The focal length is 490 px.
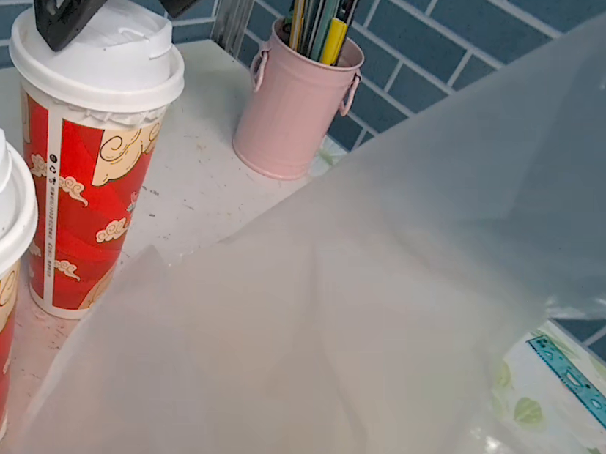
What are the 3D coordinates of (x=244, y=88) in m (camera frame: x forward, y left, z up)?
(0.683, 0.082, 0.163)

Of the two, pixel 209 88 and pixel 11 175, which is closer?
pixel 11 175

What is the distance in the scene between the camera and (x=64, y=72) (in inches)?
8.77

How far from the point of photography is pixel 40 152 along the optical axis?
0.249 metres

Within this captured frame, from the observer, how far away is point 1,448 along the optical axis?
0.799 feet

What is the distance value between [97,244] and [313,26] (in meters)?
0.302

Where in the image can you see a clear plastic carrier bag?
[346, 331]

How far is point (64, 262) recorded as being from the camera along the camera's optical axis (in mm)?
293

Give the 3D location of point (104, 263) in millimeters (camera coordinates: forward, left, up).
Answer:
(308, 130, -20)

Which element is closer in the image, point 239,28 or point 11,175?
point 11,175

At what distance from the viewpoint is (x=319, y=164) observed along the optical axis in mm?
623

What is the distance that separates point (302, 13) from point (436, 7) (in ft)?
0.669

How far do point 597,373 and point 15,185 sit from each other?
1.871 feet

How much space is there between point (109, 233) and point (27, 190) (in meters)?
0.123

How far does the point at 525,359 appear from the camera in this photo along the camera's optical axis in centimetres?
52.8

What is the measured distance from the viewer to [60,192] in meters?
0.259

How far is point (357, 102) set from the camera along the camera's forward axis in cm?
72.3
